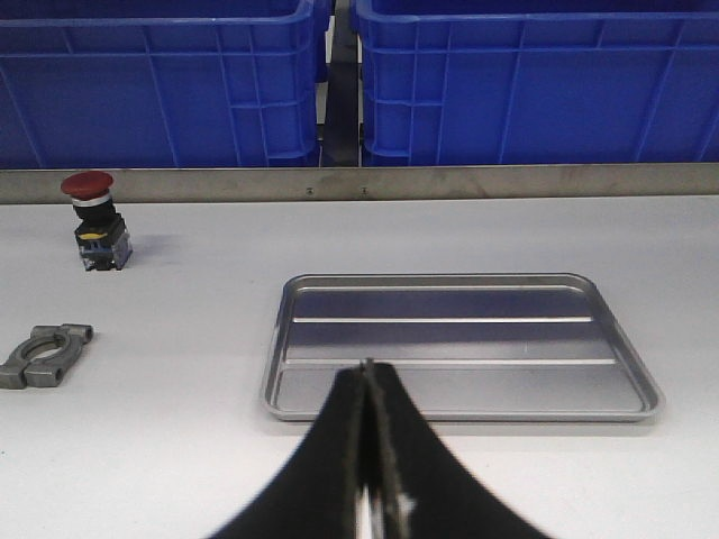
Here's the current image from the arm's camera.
Q1. If I pad the canvas so the grey metal clamp ends up centred, which side needs no padding, left or right?
A1. right

Q2. From the camera's own point of view, is the tray at [515, 347] toward its right or left?
A2. right

